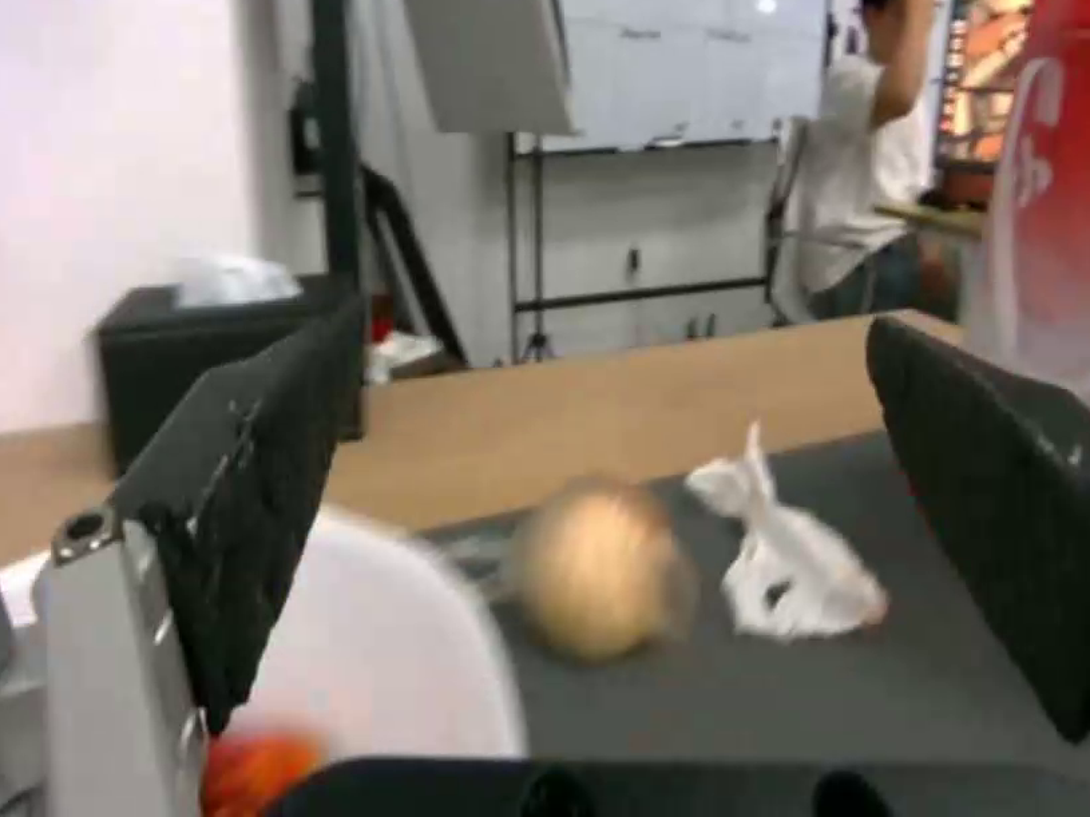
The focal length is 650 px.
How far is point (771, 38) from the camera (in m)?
3.213
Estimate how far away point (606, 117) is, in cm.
294.9
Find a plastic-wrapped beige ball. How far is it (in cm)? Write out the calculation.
Location: (602, 578)
Edges: (523, 606), (673, 535)
Size in pixels = sqrt((673 - 523)^2 + (606 - 535)^2) = 166 px
Physical size ≈ 8.6 cm
Distance = focal length * physical size / size in pixels = 650 * 8.6 / 166 = 33.7 cm
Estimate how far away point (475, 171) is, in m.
2.898
